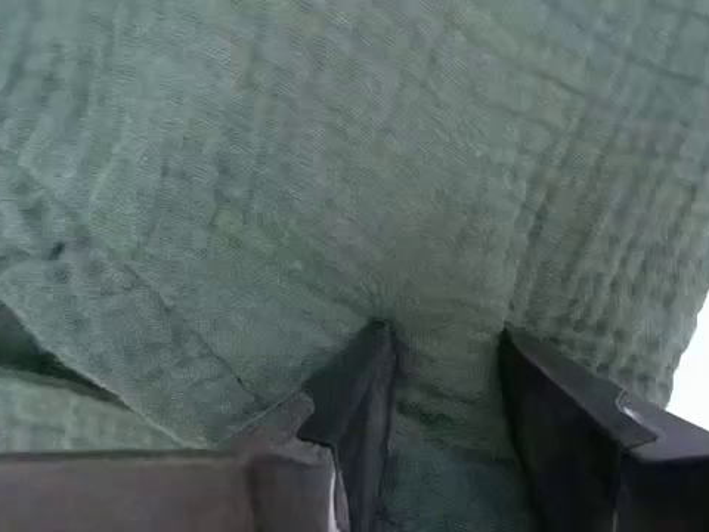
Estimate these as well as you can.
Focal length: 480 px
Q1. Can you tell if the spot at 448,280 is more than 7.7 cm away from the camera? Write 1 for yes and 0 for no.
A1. 1

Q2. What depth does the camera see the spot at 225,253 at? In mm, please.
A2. approx. 111 mm

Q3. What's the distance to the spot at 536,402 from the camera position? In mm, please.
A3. approx. 80 mm

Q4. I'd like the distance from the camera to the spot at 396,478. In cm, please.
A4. approx. 10.3 cm

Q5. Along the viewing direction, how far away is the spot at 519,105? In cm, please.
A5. approx. 10.0 cm

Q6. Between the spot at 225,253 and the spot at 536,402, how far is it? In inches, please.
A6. approx. 2.9 in

